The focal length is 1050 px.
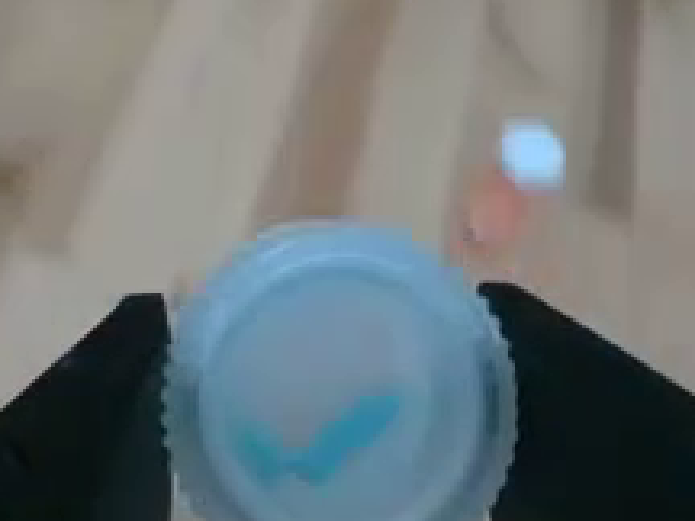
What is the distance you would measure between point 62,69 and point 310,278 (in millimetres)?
423

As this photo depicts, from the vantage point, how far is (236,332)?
8.9cm

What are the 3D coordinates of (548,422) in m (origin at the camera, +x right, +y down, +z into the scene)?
(0.015, 0.013, 0.086)

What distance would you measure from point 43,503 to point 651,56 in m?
0.558

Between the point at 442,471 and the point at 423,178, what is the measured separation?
0.414 metres

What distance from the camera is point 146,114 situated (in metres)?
0.479

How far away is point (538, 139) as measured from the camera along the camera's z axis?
444mm

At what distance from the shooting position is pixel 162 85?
1.606ft

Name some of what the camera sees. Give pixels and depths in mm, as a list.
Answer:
- white-capped Melatonin bottle (339,400): 89 mm

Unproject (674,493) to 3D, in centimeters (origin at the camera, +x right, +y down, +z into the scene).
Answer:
(2.0, 1.4, 7.0)

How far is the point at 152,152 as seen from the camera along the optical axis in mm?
469

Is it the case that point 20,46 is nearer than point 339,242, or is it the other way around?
point 339,242

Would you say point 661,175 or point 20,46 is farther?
point 661,175

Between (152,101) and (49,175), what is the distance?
6.4cm

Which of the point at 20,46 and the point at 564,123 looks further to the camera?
the point at 564,123

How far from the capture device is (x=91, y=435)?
0.237 feet

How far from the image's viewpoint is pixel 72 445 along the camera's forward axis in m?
0.071

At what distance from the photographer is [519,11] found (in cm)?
57.1
